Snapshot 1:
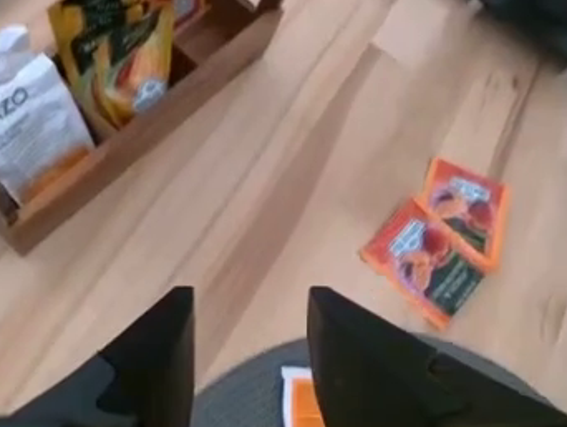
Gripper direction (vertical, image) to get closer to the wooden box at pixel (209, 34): up.
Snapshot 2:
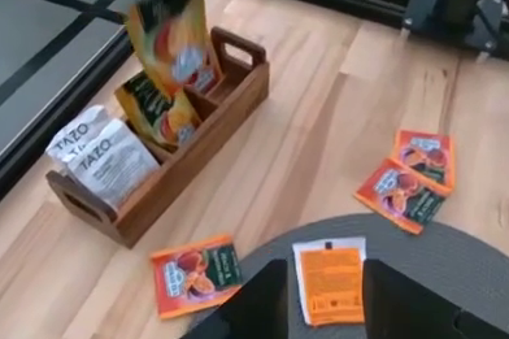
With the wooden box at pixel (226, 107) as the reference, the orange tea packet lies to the right in the picture.
